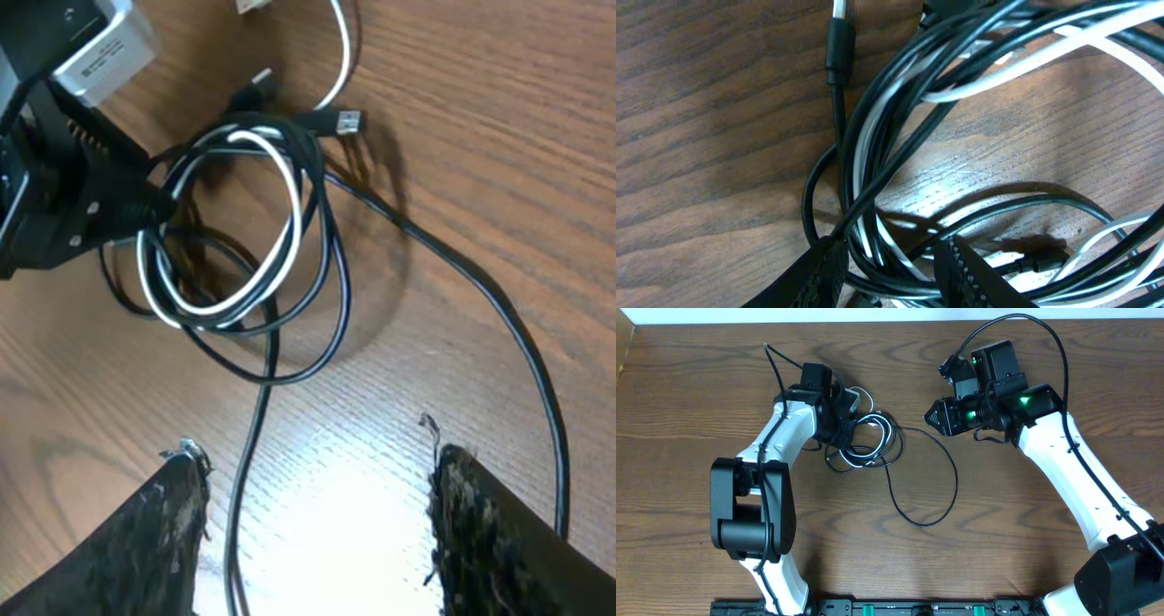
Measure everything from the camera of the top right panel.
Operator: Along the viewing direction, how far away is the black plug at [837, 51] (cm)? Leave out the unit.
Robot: 10.1
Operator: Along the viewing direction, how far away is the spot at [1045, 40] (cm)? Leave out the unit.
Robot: 11.2
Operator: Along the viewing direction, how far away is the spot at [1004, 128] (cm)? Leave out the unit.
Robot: 12.4
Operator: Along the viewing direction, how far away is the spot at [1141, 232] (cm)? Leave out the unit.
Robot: 11.2
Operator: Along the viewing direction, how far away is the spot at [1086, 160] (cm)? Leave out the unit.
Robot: 13.1
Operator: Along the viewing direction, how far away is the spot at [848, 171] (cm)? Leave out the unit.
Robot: 10.3
